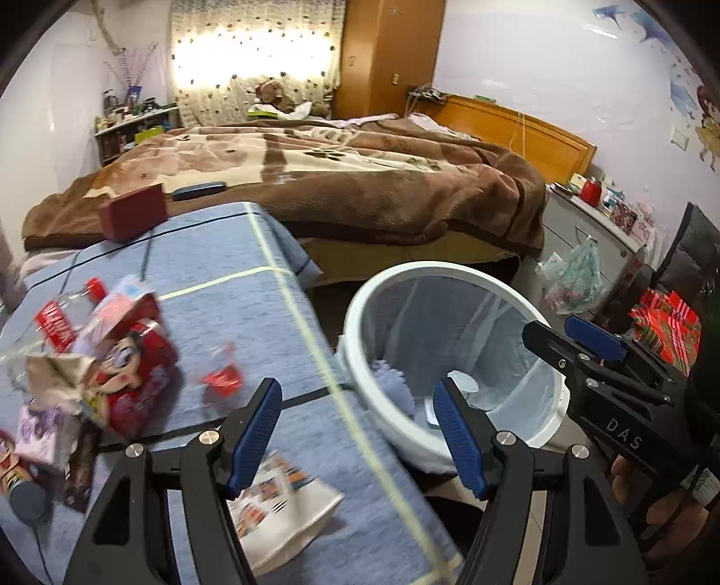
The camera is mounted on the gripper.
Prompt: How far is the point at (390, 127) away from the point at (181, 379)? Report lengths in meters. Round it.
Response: Just about 1.69 m.

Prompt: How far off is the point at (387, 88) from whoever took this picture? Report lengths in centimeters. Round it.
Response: Around 153 cm.

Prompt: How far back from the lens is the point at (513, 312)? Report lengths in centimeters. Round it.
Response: Somewhere near 30 cm.

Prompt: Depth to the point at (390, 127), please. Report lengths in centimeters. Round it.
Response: Approximately 138 cm.

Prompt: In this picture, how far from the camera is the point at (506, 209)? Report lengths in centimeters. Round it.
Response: The point at (506, 209) sits about 75 cm away.

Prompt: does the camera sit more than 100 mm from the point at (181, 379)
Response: yes

